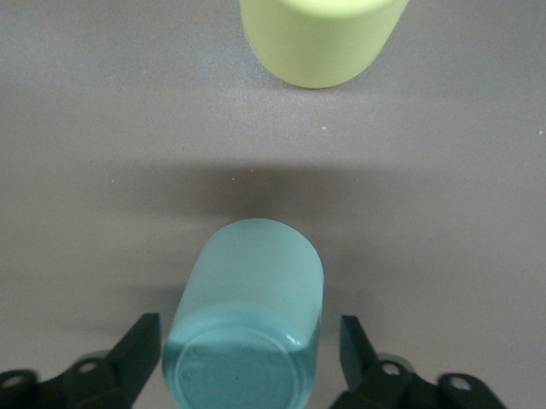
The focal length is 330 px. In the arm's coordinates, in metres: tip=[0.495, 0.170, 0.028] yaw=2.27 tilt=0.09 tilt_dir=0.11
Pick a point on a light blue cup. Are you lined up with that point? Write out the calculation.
Light blue cup: pixel (240, 351)
Spot straight below the gripper: (253, 325)
Gap right in the image: about 0.001 m
Gap up in the image: about 0.021 m, after correcting for the viewing angle (in raw pixels, the point is below the landing spot)
Image right, in the arm's axes = (cos(yaw), sin(yaw)) = (cos(2.27), sin(2.27)) = (-0.644, 0.765)
Image up, in the arm's axes = (-sin(yaw), cos(yaw)) = (-0.765, -0.644)
Move = gap right * image right + gap up * image up = 0.001 * (-0.644, 0.765) + 0.021 * (-0.765, -0.644) = (-0.017, -0.013) m
Goal = tip + move = (0.495, 0.170) + (-0.017, -0.013) = (0.478, 0.157) m
Distance to move = sqrt((-0.017)^2 + (-0.013)^2) = 0.021 m
Lined up (within 0.02 m)? 0.021 >= 0.02, so no
